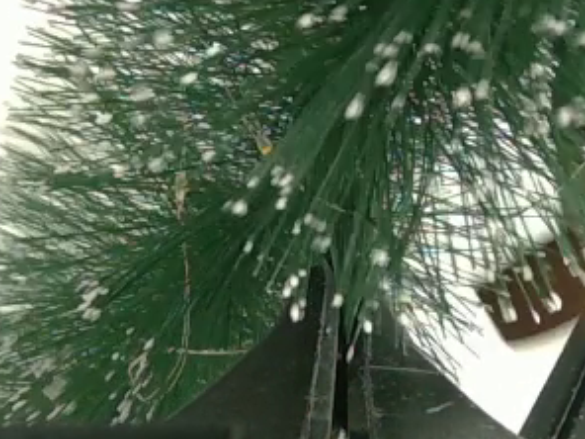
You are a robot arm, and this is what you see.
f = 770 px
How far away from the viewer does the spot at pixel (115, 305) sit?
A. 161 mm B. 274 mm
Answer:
A
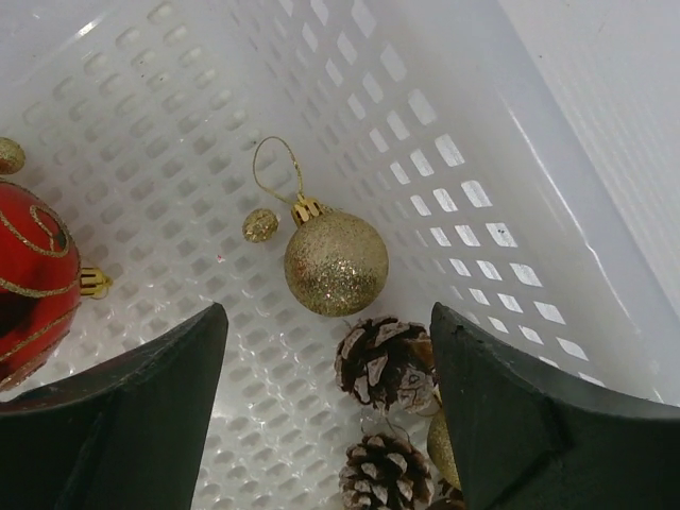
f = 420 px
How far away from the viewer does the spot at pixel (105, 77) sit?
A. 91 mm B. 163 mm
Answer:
B
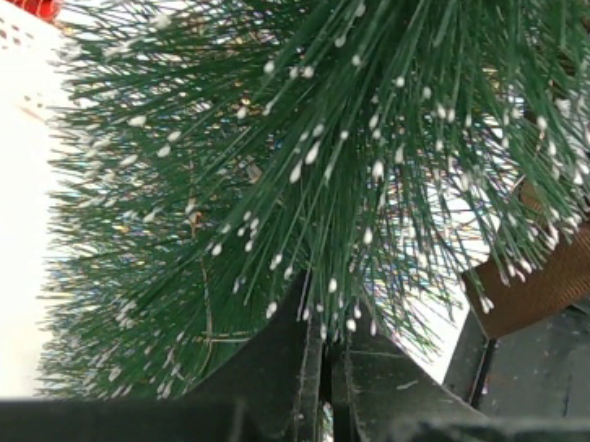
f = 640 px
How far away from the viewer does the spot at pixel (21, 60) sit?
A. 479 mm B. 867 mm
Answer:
A
